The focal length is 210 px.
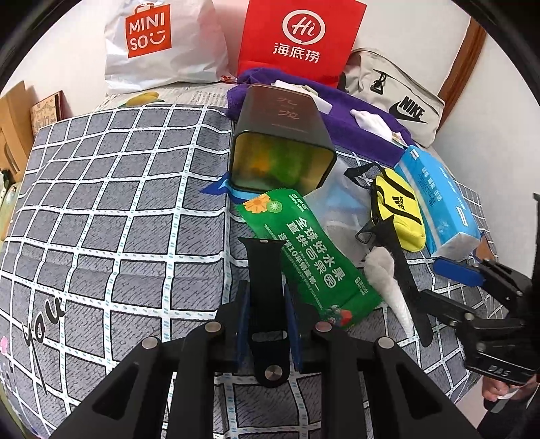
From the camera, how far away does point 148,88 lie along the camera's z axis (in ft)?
0.89

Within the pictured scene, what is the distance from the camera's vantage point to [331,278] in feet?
0.47

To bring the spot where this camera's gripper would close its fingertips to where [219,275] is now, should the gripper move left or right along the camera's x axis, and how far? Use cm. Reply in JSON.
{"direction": "left", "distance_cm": 2.9}

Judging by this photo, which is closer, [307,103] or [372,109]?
[307,103]

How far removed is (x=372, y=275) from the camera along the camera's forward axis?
5.68 inches

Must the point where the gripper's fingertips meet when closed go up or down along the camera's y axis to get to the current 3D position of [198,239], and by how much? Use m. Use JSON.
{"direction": "up", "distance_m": 0.031}

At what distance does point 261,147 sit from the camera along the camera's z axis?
0.14 meters

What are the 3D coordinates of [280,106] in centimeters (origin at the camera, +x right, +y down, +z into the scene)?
(1.3, -11.6, 16.2)

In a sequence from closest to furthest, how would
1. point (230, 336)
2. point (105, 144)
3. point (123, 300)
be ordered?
point (230, 336)
point (123, 300)
point (105, 144)

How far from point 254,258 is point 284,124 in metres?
0.10

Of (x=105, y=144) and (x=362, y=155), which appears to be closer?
(x=105, y=144)

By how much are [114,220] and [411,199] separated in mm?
308

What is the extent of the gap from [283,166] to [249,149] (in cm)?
3.1

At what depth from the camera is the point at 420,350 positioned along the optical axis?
0.427 feet

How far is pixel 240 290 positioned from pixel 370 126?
0.35 m

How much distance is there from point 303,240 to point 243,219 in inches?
1.96

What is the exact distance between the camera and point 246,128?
13.3cm

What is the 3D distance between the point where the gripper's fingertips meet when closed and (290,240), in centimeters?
4.1

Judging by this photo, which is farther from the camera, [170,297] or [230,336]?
[170,297]

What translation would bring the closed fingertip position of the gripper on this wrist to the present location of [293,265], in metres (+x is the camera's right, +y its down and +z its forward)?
(0.019, -0.013, 0.012)

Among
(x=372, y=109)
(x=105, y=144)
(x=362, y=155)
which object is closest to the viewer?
(x=105, y=144)

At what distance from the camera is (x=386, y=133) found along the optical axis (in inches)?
11.02

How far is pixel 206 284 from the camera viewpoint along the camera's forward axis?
12.3 centimetres

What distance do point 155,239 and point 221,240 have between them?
0.05 m

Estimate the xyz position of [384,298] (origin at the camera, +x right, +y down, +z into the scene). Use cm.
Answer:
(9.7, 5.2, 14.5)

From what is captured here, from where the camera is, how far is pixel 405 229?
0.16 meters

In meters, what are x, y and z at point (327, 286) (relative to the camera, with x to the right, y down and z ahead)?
(0.043, 0.037, 0.139)
